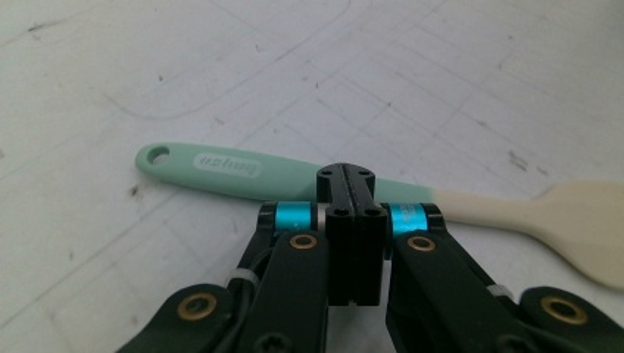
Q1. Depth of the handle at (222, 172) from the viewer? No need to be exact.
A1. Roughly 4in.

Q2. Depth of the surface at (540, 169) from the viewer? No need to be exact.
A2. Roughly 5in.

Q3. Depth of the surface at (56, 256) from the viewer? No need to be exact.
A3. Roughly 4in.

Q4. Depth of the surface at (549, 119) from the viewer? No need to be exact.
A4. Roughly 5in.

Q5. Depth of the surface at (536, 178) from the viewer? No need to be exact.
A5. Roughly 5in.

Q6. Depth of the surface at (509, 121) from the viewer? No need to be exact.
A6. Roughly 5in.

